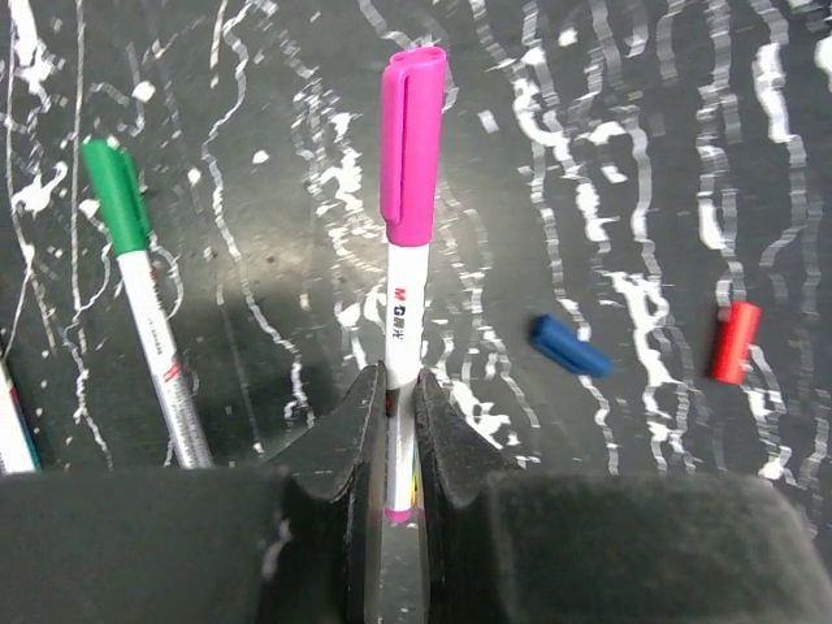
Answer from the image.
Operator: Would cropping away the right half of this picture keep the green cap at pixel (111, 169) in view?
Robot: Yes
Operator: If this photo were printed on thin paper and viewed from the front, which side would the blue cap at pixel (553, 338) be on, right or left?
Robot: Right
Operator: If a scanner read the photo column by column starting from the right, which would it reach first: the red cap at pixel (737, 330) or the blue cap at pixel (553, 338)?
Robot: The red cap
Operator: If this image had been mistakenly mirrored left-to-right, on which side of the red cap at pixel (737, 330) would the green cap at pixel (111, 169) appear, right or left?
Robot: Right
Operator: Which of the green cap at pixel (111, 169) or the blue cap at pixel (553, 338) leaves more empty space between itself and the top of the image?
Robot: The blue cap
